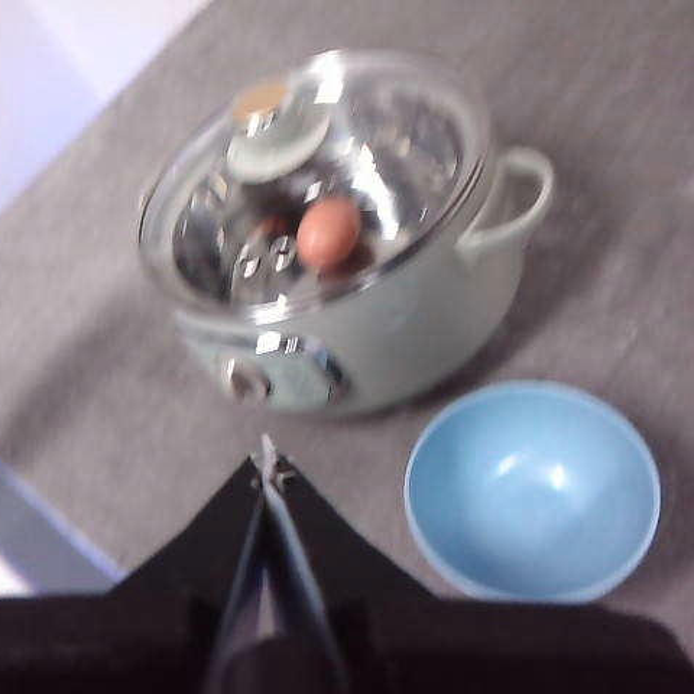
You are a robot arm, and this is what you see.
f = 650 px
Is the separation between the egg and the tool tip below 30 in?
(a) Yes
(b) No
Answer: a
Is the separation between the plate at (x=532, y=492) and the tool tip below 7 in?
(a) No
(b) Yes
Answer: a
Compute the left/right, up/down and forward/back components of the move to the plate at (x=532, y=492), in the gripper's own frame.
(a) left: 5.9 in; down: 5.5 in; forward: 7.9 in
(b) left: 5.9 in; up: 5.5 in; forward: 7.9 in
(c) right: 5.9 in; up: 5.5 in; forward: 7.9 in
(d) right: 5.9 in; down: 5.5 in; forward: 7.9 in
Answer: d
